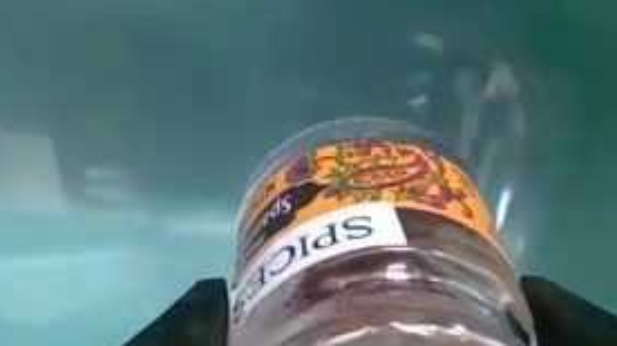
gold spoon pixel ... no gold spoon visible
